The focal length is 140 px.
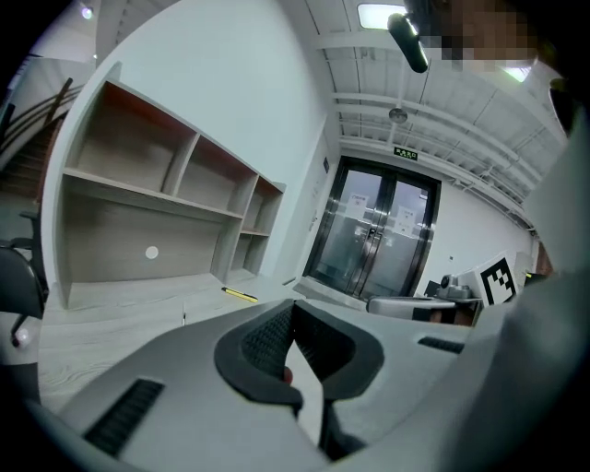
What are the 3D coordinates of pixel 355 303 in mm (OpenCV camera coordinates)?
(1067, 1207, 2148)

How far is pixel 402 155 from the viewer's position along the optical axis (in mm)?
1366

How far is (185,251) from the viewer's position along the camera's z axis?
0.520 m

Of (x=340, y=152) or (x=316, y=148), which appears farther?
(x=340, y=152)

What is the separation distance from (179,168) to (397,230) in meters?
2.741

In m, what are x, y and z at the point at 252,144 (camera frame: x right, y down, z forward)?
(-0.220, -0.477, 0.644)

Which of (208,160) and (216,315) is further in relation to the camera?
(208,160)

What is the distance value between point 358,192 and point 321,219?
2.784 ft

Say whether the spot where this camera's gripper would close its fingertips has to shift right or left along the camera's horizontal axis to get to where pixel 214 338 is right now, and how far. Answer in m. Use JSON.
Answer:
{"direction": "left", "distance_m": 0.042}

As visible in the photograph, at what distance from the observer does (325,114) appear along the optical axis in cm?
125.7

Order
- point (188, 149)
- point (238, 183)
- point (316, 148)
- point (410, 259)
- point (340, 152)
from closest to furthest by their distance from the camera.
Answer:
point (188, 149) → point (238, 183) → point (316, 148) → point (410, 259) → point (340, 152)

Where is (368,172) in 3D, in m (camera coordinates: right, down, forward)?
(1.384, -1.146, 2.282)

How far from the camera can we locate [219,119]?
0.442m

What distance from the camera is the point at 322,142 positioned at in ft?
4.903

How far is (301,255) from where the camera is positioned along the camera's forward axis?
2172 millimetres

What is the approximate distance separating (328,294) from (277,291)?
1.887 metres

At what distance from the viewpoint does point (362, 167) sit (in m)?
2.322

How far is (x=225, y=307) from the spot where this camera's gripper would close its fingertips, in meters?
0.496

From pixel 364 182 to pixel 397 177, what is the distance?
648mm

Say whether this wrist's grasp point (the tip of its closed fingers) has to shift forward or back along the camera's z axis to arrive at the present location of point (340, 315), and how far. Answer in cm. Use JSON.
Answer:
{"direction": "back", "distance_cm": 3.9}

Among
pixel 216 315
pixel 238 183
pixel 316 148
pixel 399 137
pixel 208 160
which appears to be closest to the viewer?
pixel 216 315

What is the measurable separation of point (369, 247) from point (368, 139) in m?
1.821

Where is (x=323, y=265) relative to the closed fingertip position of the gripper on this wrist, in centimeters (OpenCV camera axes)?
(52.2, 50.5, 234.1)

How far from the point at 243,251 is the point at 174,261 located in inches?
16.75

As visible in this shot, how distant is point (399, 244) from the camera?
2.028 metres

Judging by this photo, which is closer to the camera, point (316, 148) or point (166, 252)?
point (166, 252)

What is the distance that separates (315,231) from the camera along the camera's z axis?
2348 millimetres
